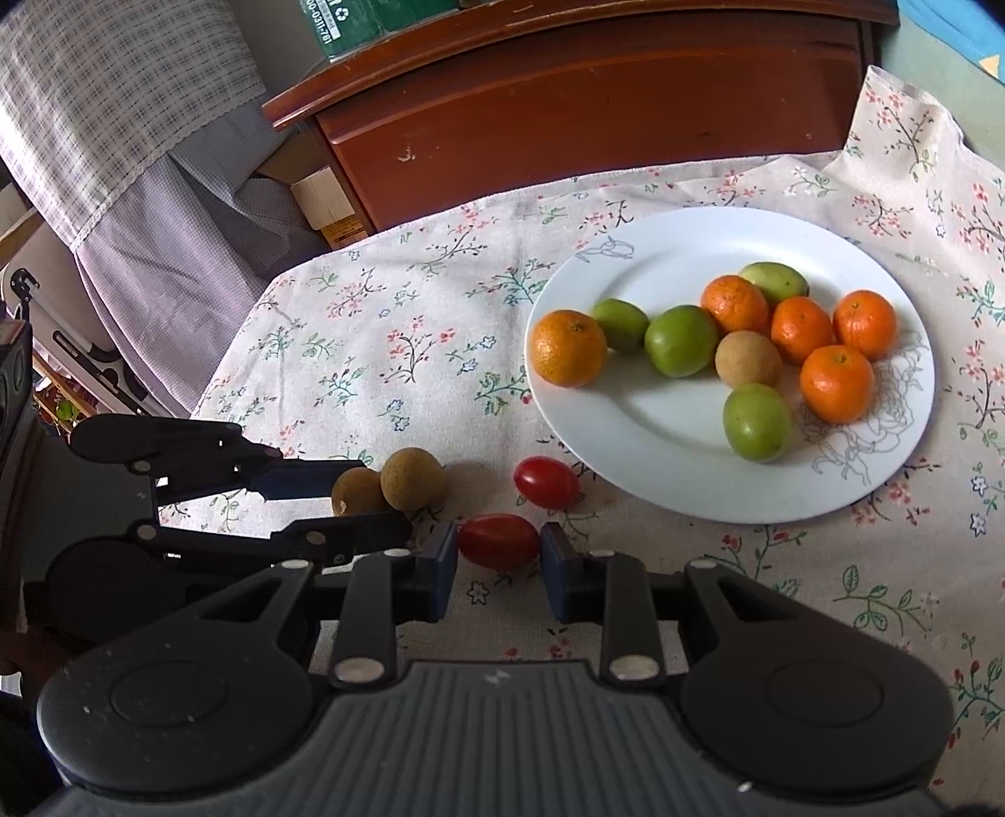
Locate the brown fruit at (413,477) first; is the white plate at (651,432) on its left or right side in the image?
right
With the gripper camera view in mind, would the brown fruit at (413,477) be wider than 5 cm? True or false?
false
Given the location of the white plate at (651,432), what camera-frame translation (left/right, up/down, forward/back) would bring the red cherry tomato at (504,543) to it?
6.0 cm to the right, then 3.3 cm up, then 4.1 cm forward
